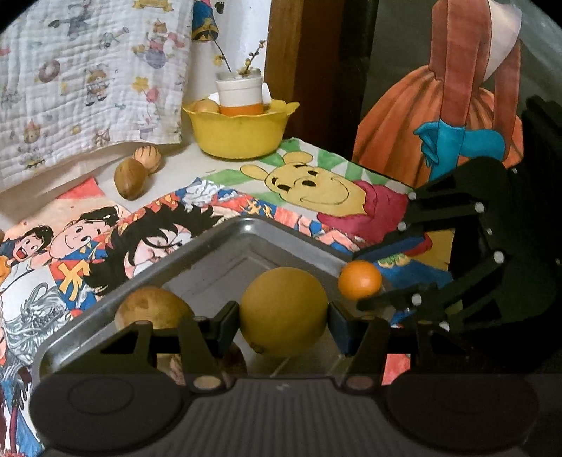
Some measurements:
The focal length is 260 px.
Input: Measure the width of the small orange fruit at (360, 280) from the image. Report lengths in cm.
Output: 3.5cm
Input: If you stretched a string from the small orange fruit at (360, 280) straight to the round yellow fruit at (283, 308), how long would it be (cm)?
Output: 7.4cm
Input: Check whether the width of the round yellow fruit at (283, 308) is under 4.1cm.
Output: no
